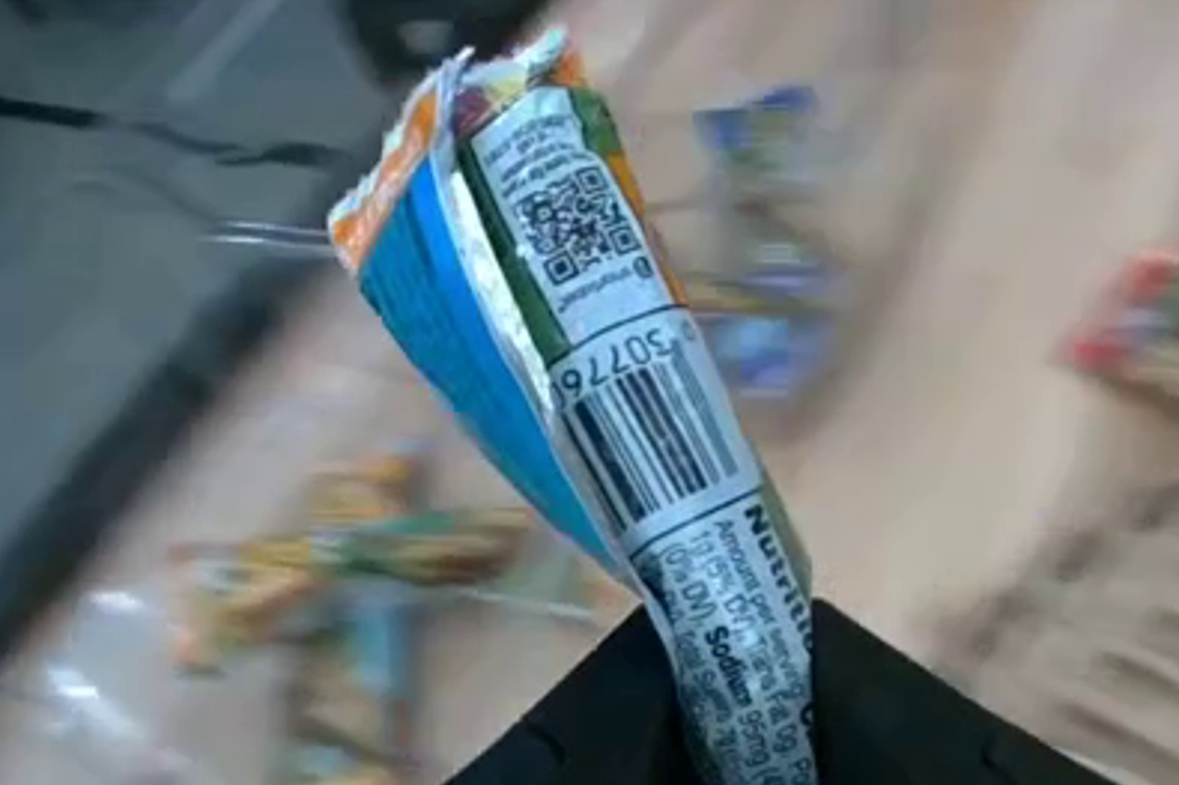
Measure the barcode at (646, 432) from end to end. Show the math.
Actual size ≈ 1.2 cm
Opposite edges: (619, 376), (680, 499)
Size in pixels = √((680 - 619)² + (499 - 376)²) = 137 px
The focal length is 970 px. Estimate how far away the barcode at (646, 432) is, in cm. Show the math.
Depth = focal length · actual size / size in pixels = 970 · 1.2 / 137 = 8.5 cm
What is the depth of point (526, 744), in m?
0.07
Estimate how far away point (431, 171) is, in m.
0.09
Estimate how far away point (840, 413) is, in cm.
30.2
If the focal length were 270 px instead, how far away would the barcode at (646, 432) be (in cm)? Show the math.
Depth = focal length · actual size / size in pixels = 270 · 1.2 / 137 = 2.4 cm
